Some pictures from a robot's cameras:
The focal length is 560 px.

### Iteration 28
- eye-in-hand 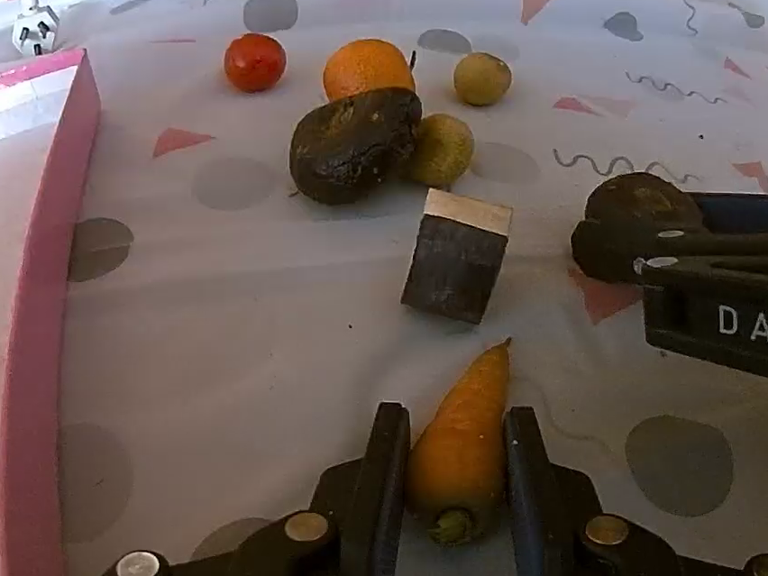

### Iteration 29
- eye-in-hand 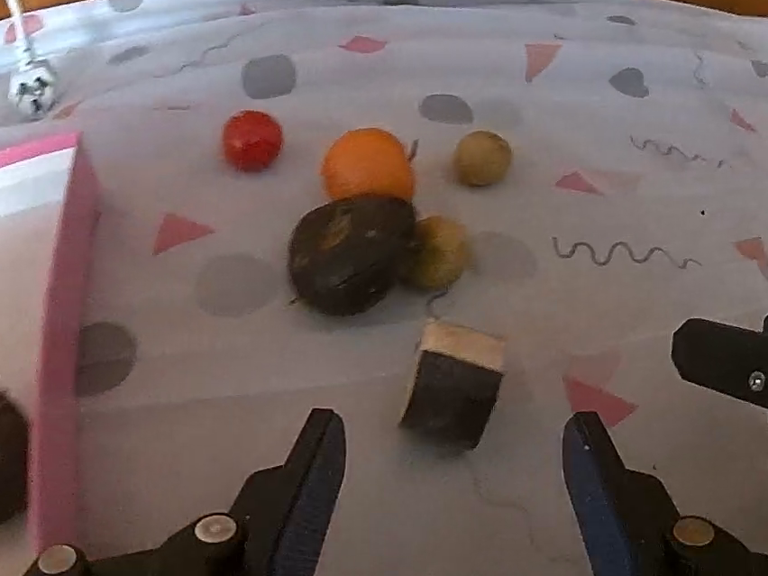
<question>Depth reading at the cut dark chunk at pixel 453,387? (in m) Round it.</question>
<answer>Around 0.14 meters.</answer>
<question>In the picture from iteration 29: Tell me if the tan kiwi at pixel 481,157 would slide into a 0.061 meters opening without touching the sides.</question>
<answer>Yep</answer>
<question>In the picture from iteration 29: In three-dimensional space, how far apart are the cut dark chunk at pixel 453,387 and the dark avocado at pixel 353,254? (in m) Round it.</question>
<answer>Best guess: 0.06 meters.</answer>
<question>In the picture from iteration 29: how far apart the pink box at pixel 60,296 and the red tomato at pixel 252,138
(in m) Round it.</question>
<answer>Just about 0.11 meters.</answer>
